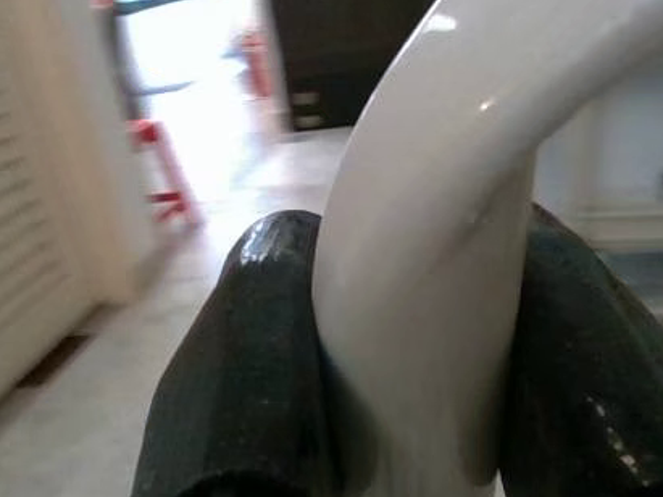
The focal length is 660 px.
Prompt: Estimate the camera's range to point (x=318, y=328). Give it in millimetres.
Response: 68 mm

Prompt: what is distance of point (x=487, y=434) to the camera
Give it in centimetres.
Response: 7.1 cm

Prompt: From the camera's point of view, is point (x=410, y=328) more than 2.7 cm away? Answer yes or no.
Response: yes

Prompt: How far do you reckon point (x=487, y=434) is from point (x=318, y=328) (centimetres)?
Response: 2.2 cm

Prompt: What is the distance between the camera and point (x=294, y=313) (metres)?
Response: 0.068 m

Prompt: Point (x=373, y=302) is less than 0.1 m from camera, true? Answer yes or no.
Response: yes

